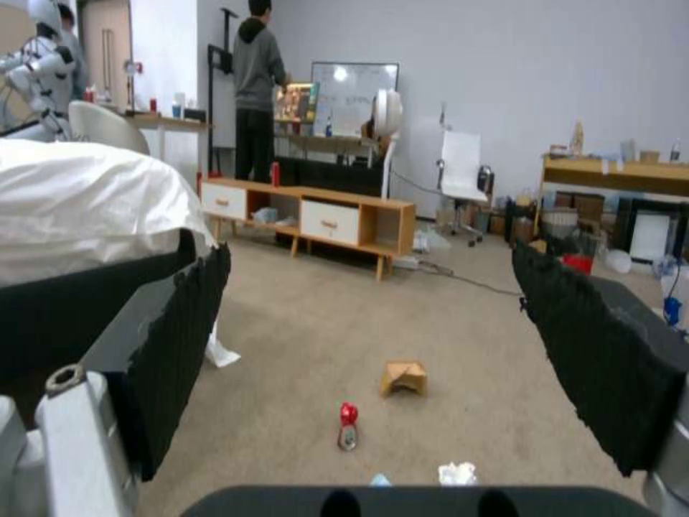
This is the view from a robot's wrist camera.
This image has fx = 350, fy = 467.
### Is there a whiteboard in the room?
Yes, against the back wall.

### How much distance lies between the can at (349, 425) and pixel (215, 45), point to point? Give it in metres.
4.43

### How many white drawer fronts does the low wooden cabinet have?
It has two white drawer fronts.

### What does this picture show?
A robot gripper's view of a cluttered room with litter on a beige floor, a low wooden cabinet, and people and a white humanoid robot in the background.

